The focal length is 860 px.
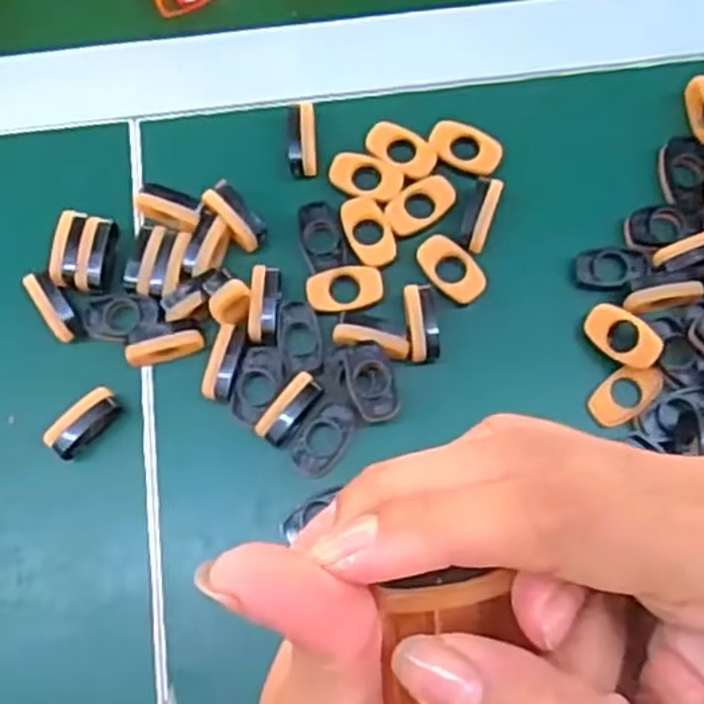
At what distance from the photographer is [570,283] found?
374mm

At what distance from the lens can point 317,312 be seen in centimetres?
36.6

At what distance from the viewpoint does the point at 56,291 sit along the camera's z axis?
1.202ft

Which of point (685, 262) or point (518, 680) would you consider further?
point (685, 262)

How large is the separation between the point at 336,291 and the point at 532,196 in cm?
9.7

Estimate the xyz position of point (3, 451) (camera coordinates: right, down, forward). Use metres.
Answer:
(-0.148, 0.042, 0.361)

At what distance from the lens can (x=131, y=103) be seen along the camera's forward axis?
415 mm

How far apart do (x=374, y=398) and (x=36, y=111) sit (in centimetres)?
21.6

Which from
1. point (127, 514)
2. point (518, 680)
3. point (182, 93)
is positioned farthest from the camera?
point (182, 93)

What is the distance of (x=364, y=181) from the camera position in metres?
0.389

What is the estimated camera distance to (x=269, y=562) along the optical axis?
154mm

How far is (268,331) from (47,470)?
11.0 cm

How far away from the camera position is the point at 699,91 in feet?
1.266

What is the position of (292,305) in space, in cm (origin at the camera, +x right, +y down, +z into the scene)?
(-2.6, -2.0, 36.8)

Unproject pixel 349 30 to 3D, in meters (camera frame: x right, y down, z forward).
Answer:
(-0.001, -0.156, 0.420)

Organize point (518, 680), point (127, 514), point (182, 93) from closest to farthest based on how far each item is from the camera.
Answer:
point (518, 680) → point (127, 514) → point (182, 93)

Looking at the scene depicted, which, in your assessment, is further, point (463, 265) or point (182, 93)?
point (182, 93)

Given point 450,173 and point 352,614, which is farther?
point 450,173

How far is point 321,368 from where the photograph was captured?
360mm

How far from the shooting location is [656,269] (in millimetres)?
368

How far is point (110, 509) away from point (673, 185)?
28.1 cm

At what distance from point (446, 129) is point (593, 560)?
27.5 cm
